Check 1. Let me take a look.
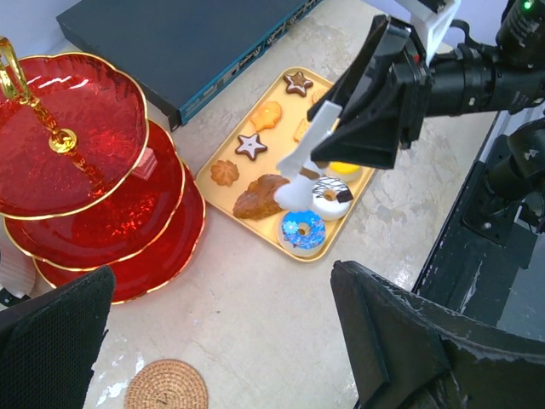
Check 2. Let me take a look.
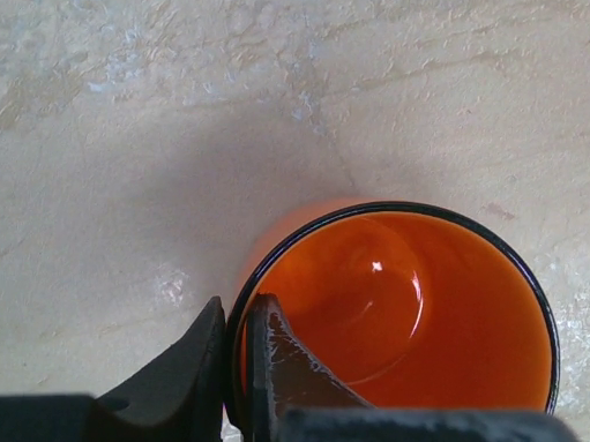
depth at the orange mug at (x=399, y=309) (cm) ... 18.2
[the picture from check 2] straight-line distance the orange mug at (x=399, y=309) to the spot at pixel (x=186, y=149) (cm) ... 10.4
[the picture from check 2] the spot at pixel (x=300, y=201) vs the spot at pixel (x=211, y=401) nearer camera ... spot at pixel (x=211, y=401)
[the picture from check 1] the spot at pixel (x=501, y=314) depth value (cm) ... 52.6
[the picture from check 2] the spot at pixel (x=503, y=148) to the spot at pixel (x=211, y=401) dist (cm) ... 18.2
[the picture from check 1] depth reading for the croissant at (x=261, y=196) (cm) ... 53.3
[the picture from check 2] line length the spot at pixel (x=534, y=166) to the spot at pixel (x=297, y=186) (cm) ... 10.2
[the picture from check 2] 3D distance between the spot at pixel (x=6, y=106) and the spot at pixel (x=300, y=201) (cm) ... 12.4
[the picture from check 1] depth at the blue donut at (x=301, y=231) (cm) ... 51.7
